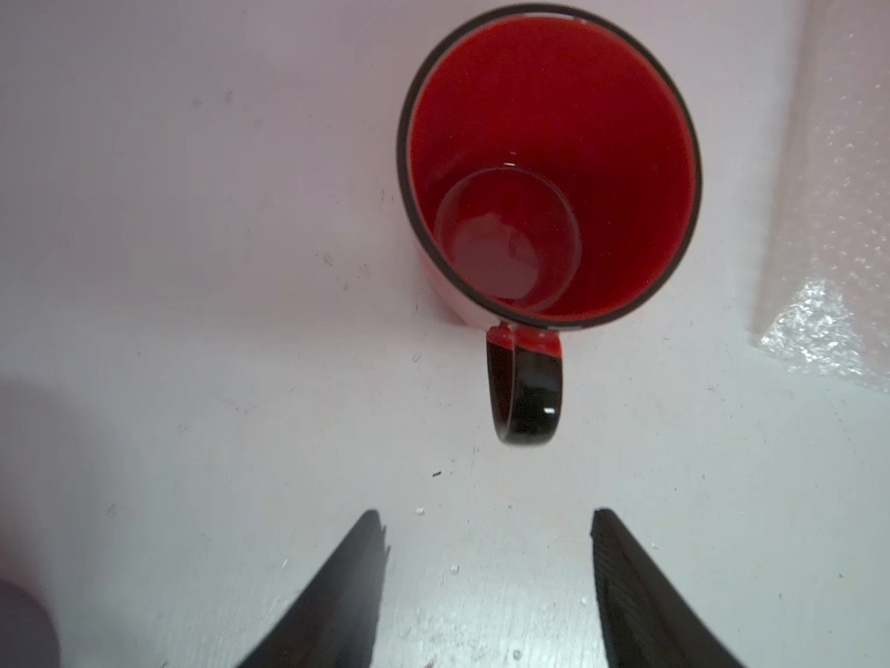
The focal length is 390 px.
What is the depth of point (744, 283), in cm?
20.6
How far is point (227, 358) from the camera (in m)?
0.17
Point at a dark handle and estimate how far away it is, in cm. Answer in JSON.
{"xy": [525, 352], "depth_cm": 11.2}
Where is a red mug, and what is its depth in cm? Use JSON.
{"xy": [548, 158], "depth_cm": 17.6}
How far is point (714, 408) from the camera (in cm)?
19.8
